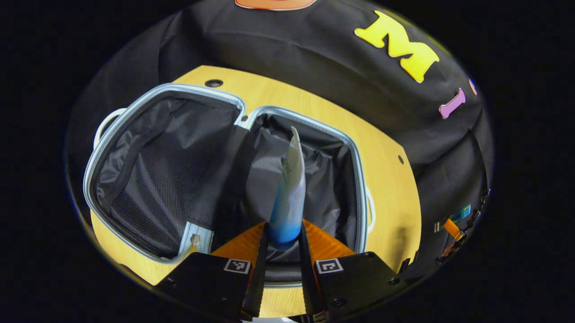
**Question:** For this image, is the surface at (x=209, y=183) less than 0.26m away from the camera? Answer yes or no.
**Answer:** yes

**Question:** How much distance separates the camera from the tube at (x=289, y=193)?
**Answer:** 0.098m

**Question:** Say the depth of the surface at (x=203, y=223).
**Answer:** 0.113m

